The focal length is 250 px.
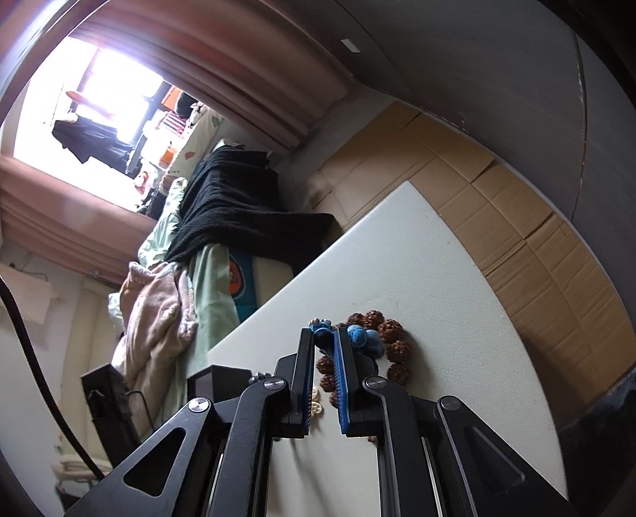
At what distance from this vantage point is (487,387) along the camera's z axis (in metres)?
0.122

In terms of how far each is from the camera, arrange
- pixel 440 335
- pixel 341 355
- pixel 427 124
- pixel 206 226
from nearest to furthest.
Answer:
pixel 341 355
pixel 440 335
pixel 206 226
pixel 427 124

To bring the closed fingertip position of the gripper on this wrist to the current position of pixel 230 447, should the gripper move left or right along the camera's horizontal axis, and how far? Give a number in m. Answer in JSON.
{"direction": "left", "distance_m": 0.025}

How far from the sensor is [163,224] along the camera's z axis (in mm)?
1072

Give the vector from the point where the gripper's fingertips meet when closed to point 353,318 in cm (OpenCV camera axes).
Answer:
(2.6, 0.1, 7.2)

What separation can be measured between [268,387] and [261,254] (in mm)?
731

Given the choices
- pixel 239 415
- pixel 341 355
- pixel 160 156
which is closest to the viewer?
pixel 239 415

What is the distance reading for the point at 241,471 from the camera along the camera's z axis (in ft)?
0.139

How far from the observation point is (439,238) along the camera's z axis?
18.3 cm

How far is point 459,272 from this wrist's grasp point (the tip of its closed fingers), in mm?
113

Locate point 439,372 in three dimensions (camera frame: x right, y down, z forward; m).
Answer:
(0.085, 0.071, 0.151)

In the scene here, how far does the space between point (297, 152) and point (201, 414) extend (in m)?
1.588

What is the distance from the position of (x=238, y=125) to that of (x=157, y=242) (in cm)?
79.5

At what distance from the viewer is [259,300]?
67.5 cm

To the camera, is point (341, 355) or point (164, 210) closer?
point (341, 355)

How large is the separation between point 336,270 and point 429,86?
778mm

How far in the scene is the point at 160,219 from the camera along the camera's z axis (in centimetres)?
111.3

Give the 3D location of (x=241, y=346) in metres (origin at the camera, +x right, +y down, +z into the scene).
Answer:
(-0.118, 0.108, 0.340)

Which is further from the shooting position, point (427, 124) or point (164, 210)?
point (164, 210)

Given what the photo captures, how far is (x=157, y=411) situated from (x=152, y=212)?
1548mm

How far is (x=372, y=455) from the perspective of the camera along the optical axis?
0.524 ft

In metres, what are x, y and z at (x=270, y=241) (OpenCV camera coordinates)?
(-0.164, -0.104, 0.775)

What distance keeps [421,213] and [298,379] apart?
177mm

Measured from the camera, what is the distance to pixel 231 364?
347 millimetres

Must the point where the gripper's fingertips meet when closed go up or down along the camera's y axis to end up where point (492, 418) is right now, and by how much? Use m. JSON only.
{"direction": "down", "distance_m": 0.058}

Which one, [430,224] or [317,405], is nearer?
[430,224]

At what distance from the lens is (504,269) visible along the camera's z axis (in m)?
0.477
